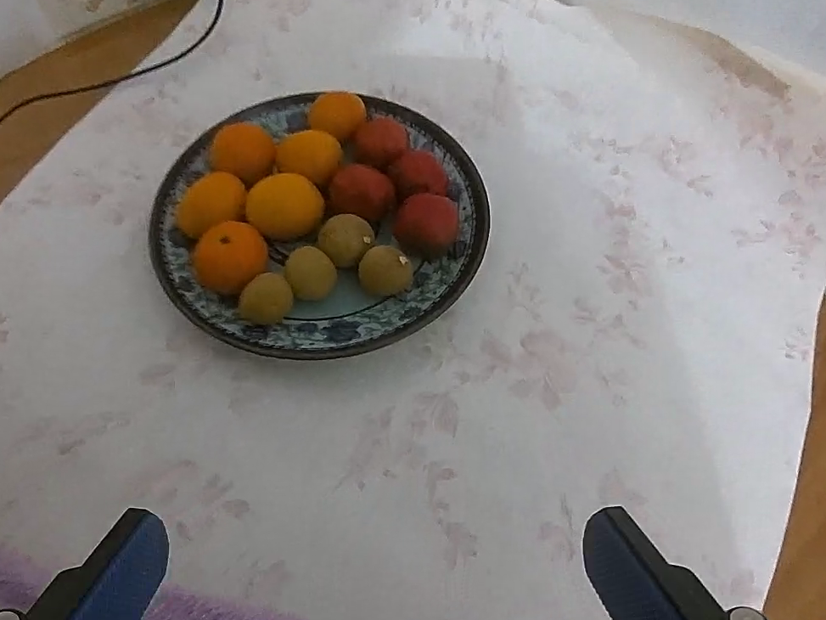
Operator: Seen through the back of a slide of this image, which side holds the fruit at [284, 205], left or right?
Robot: right
Operator: If the robot was trying to centre the fruit at [284, 205], did its aim overshoot to the left?
Robot: no
